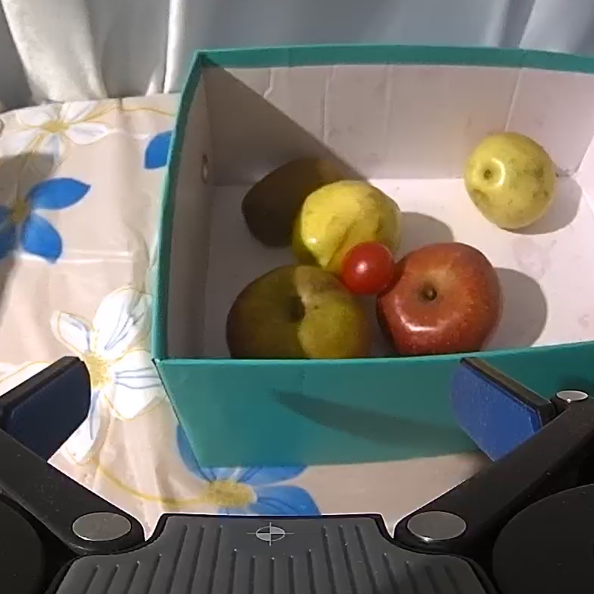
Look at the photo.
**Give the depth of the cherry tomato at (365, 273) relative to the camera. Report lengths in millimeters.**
about 276 millimeters

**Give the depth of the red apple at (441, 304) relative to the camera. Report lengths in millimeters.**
about 267 millimeters

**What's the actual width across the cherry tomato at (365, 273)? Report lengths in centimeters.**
about 2.6 centimeters

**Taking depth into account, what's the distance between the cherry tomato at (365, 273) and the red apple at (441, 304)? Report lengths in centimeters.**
about 4.1 centimeters

